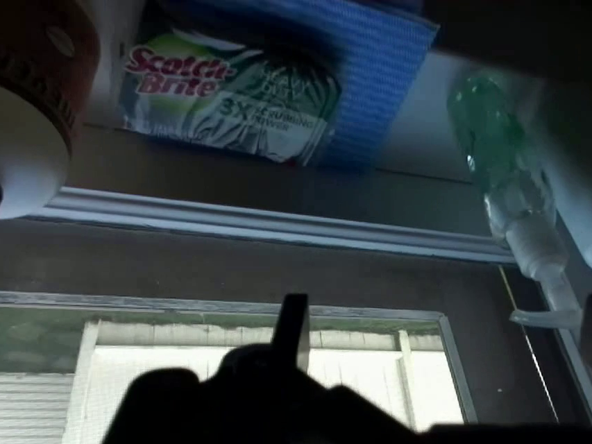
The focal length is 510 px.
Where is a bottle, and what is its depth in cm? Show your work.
Location: (506, 172)
Edge pixels: (486, 211), (549, 192)
Apparent size = sqrt((549 - 486)^2 + (211 - 192)^2) = 66 px
Physical size: about 3.7 cm
Depth = focal length * physical size / apparent size = 510 * 3.7 / 66 = 28.6 cm
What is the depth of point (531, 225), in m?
0.288
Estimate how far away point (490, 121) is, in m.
0.335
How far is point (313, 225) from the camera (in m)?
0.359
